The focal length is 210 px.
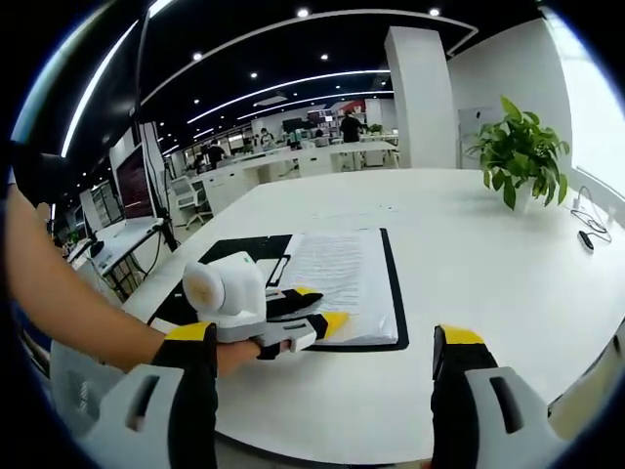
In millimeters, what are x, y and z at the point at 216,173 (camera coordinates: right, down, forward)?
(-1525, -970, 2623)

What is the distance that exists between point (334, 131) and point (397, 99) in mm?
2436

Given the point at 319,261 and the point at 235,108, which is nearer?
the point at 319,261

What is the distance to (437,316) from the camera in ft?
0.80

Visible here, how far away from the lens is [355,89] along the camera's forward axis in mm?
5043

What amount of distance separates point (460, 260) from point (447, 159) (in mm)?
2776

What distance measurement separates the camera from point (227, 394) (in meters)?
0.18

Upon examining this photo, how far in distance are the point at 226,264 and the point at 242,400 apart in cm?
17.2

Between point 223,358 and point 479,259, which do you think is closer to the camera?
point 223,358

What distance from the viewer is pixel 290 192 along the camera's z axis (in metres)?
0.91

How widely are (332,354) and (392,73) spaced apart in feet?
11.34

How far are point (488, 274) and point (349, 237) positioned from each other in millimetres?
304

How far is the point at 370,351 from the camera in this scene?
22.4cm

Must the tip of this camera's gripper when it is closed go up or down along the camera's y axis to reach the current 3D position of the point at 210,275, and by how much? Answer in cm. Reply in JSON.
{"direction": "up", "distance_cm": 3.6}

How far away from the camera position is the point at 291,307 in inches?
10.54

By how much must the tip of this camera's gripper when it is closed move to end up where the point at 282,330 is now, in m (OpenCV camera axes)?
(-0.044, 0.034, 0.075)

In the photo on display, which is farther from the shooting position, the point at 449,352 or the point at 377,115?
the point at 377,115

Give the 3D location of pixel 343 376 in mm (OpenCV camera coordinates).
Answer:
(26, 158, 200)

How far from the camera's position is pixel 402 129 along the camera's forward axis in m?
2.46

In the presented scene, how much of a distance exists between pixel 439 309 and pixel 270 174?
3.40 meters

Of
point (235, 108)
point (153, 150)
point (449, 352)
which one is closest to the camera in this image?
point (449, 352)

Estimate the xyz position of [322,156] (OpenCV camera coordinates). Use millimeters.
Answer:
(22, -982, 2300)

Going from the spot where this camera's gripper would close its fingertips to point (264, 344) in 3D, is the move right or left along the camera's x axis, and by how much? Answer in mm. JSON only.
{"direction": "left", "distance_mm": 60}

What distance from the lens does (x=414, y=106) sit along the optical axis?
2065 mm

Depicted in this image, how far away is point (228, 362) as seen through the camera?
0.16 metres

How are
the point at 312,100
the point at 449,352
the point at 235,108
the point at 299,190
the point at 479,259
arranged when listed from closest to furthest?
the point at 449,352, the point at 479,259, the point at 299,190, the point at 235,108, the point at 312,100

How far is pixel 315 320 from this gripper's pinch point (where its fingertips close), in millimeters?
110
